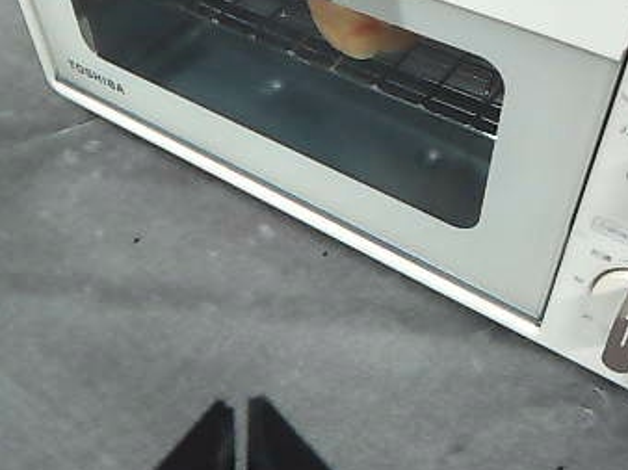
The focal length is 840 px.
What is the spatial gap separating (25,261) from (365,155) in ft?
0.608

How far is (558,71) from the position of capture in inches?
10.20

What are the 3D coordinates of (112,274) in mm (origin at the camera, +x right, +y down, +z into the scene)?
(-102, 20, 418)

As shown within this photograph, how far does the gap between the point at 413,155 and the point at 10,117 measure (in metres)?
0.243

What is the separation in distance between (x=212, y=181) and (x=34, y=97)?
13.8 centimetres

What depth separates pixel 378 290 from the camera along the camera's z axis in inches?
16.11

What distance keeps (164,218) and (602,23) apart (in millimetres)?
262

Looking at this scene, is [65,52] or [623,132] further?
[65,52]

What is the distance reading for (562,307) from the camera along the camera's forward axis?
329 millimetres

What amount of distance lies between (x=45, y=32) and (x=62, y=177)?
80 millimetres

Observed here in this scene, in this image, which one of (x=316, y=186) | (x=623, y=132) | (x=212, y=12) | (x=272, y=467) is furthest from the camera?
(x=212, y=12)

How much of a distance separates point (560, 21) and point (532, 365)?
0.182m

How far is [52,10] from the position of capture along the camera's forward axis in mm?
431

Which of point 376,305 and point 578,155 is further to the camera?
point 376,305

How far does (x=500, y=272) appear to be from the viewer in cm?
34.3

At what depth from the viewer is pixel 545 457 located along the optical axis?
0.355m

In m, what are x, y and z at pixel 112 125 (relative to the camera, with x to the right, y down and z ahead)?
(-0.119, -0.065, 0.487)

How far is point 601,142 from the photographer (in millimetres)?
266

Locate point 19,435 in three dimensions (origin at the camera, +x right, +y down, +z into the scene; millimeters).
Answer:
(-130, 89, 363)

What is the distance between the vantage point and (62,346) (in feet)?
1.286

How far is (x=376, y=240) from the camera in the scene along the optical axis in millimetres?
391

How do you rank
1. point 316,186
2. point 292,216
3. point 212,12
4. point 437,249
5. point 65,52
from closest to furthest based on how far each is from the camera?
1. point 437,249
2. point 316,186
3. point 292,216
4. point 65,52
5. point 212,12

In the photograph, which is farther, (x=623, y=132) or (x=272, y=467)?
(x=623, y=132)
